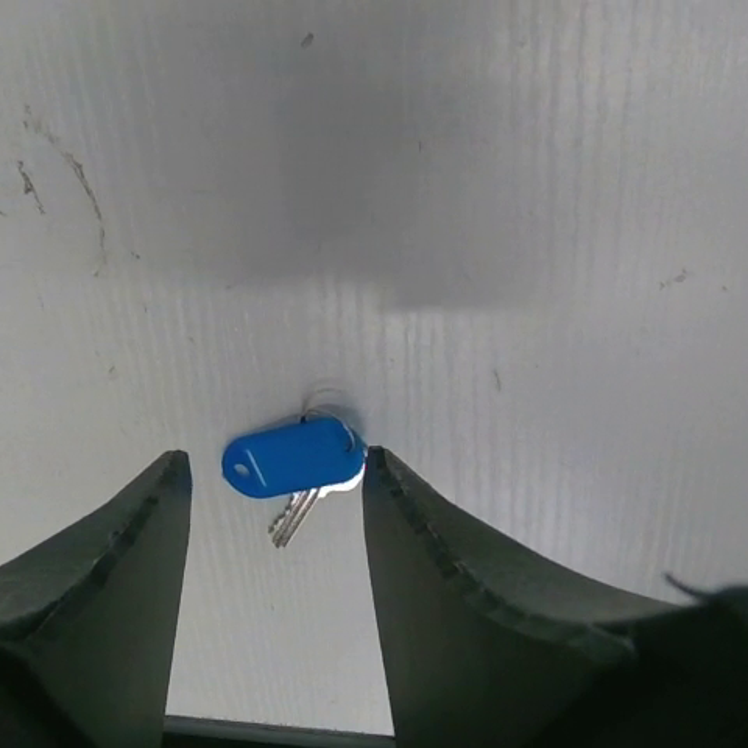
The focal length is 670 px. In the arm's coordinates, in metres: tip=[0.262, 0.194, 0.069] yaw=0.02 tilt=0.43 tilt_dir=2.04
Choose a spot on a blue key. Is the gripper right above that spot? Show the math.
Blue key: at (306, 455)
Going straight down, the gripper lands at: (314, 354)
Gap right in the image ≈ -0.001 m
Gap up in the image ≈ -0.031 m
Image right, in the arm's axes = (cos(yaw), sin(yaw)) = (cos(0.02), sin(0.02)) = (1.000, 0.020)
Image up, in the arm's axes = (-sin(yaw), cos(yaw)) = (-0.020, 1.000)
Move = gap right × image right + gap up × image up = -0.001 × (1.000, 0.020) + (-0.031) × (-0.020, 1.000) = (0.000, -0.031) m
Target = tip + move = (0.262, 0.194) + (0.000, -0.031) = (0.262, 0.163) m
Length of the move = √(0.000² + (-0.031)²) = 0.031 m
Lined up (within 0.02 m)? 0.031 ≥ 0.02, so no
